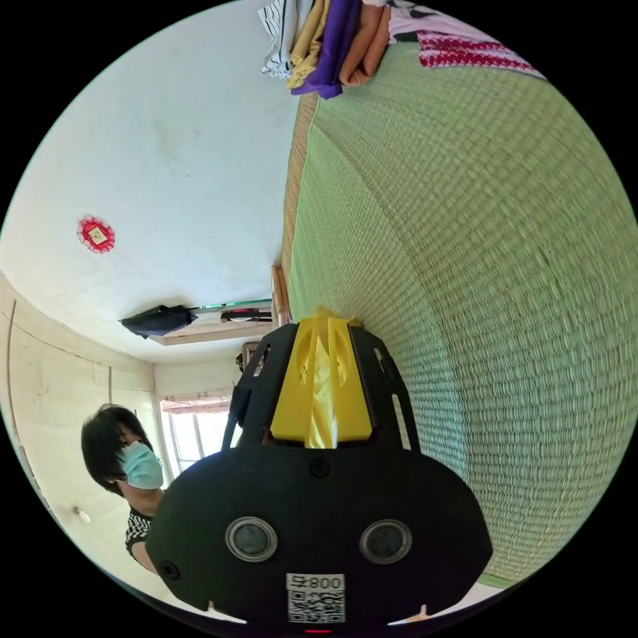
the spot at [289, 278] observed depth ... 1.11m
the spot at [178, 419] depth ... 3.41m
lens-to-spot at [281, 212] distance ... 1.00m
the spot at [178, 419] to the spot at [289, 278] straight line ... 4.78m
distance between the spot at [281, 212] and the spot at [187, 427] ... 5.01m
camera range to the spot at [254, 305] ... 2.04m
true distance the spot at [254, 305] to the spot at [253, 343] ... 1.55m
